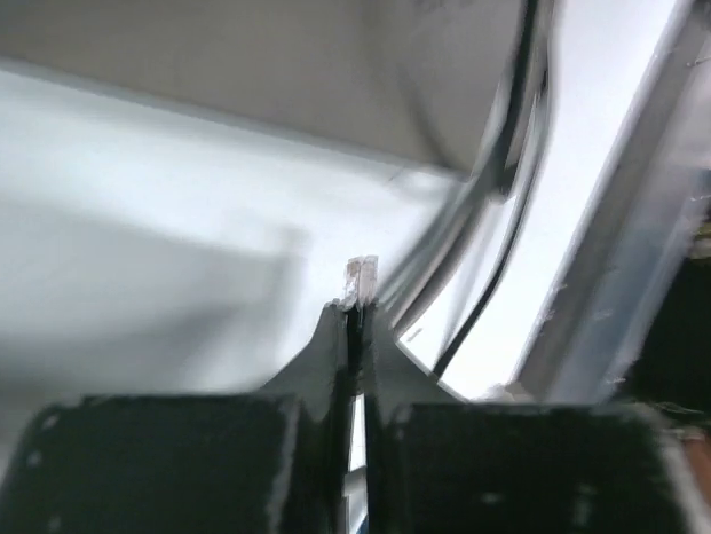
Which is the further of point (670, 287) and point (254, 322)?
point (670, 287)

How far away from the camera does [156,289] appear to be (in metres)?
0.129

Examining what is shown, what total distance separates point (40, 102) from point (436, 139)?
0.116 meters

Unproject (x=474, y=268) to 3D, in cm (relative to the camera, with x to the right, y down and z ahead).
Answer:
(6.9, 0.1, 26.0)

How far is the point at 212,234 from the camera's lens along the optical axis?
0.135m

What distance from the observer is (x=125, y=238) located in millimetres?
118

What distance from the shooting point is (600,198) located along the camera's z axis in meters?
0.385

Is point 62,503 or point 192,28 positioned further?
point 192,28

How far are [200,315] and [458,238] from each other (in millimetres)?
138

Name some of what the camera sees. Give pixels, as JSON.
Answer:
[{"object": "clear plug", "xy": [361, 275]}]

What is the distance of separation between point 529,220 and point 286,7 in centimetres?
23.4

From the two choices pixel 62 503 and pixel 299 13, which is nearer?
pixel 62 503

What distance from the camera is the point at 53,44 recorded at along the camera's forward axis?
76mm

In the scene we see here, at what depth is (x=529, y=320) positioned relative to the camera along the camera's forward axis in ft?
1.205

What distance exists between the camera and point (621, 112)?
1.143 feet

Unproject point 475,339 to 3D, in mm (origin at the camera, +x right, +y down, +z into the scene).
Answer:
(81, 49, 301)

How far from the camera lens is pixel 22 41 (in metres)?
0.073

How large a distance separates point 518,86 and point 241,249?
0.145m
